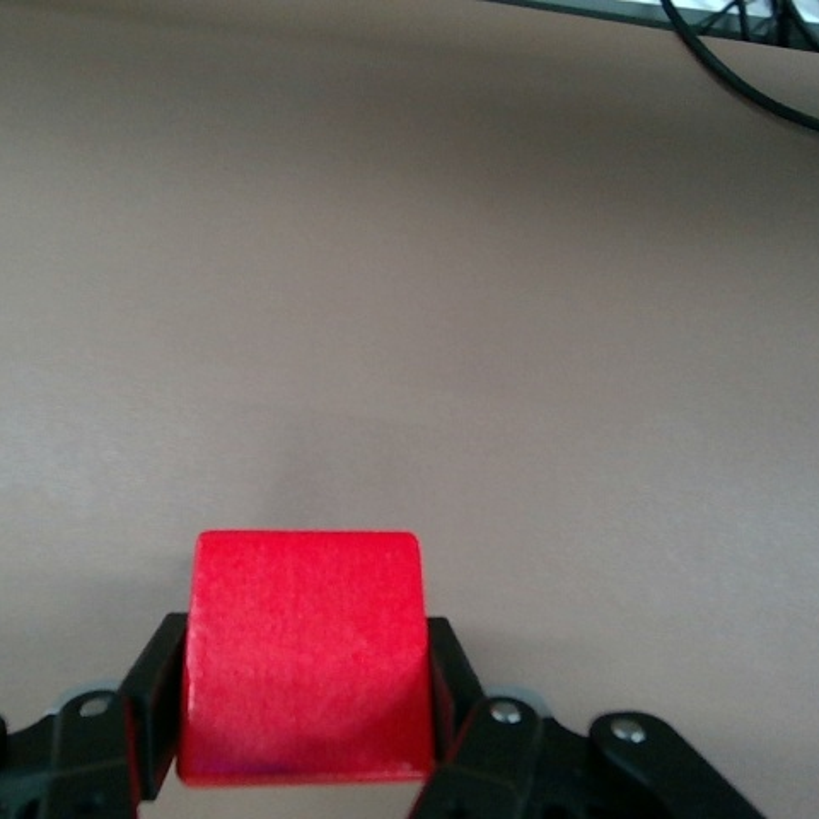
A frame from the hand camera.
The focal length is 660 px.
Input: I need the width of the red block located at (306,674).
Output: ~2.0 in
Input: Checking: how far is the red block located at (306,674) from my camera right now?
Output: ~5.4 in
